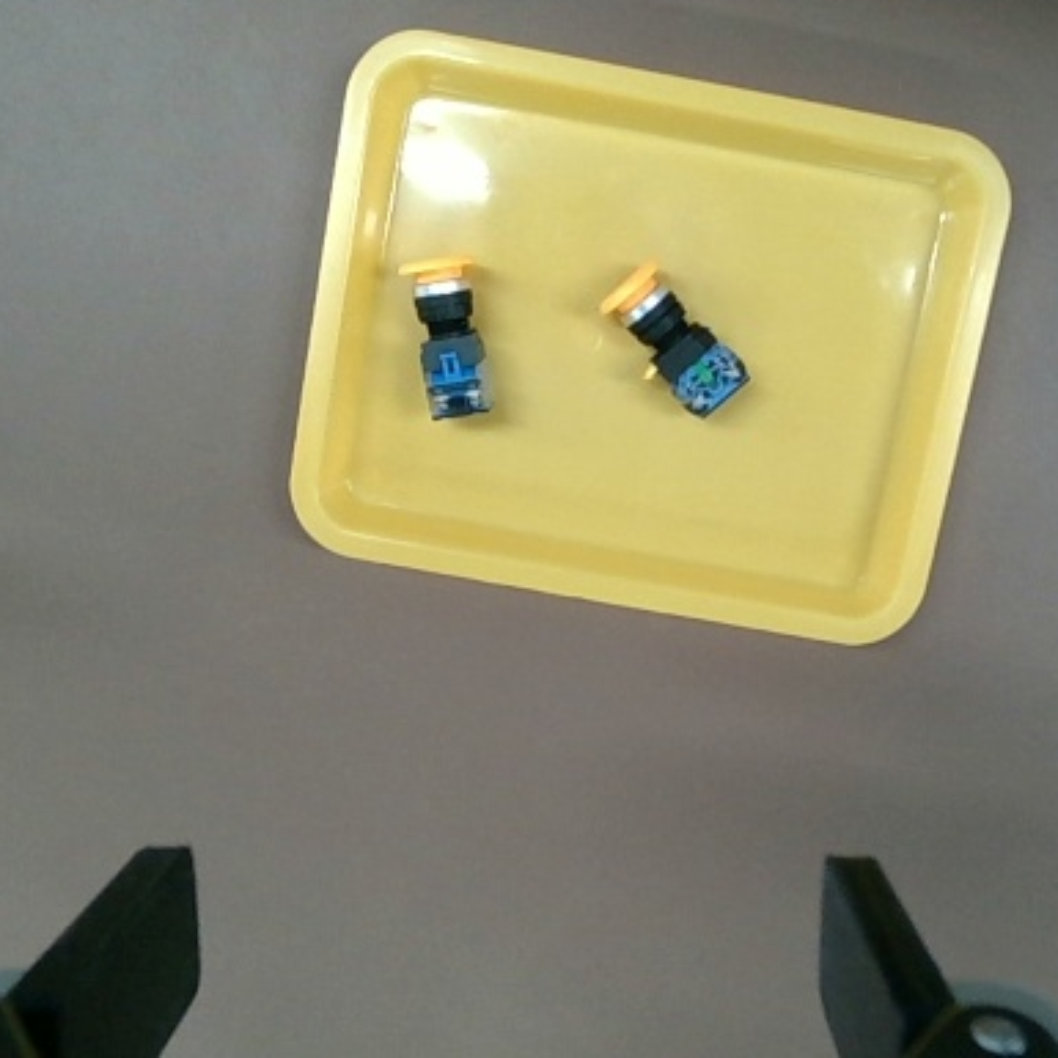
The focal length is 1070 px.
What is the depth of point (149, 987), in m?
0.134
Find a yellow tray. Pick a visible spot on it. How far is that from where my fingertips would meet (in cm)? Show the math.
Where the fingertips would meet: pixel (519, 877), depth ≈ 16.4 cm
Yellow tray: pixel (831, 237), depth ≈ 55.6 cm
Forward = object depth - fingertip depth = 55.6 - 16.4 = 39.2 cm
Right of the fingertips ≈ 13.7 cm
Down from the fingertips ≈ -19.2 cm
Straight-line distance = √(forward² + right² + down²) = √(39.2² + 13.7² + (-19.2)²) = 45.7 cm
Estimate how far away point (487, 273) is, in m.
0.559
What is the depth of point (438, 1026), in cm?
61.6
